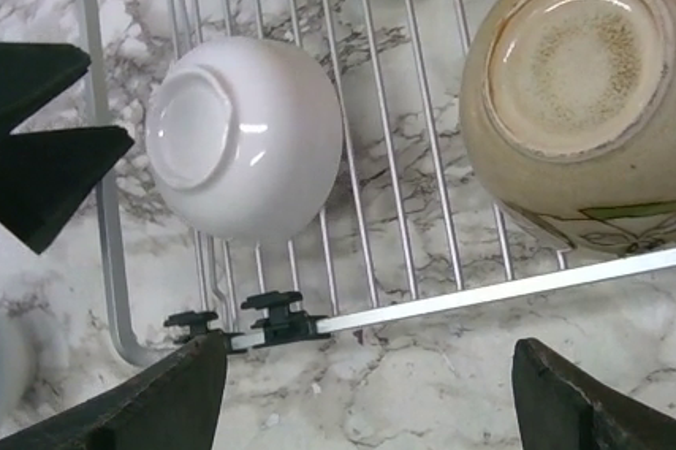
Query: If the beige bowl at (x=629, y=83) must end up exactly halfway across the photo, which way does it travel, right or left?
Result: left
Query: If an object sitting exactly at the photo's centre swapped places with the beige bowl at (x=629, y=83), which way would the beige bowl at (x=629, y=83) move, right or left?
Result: left
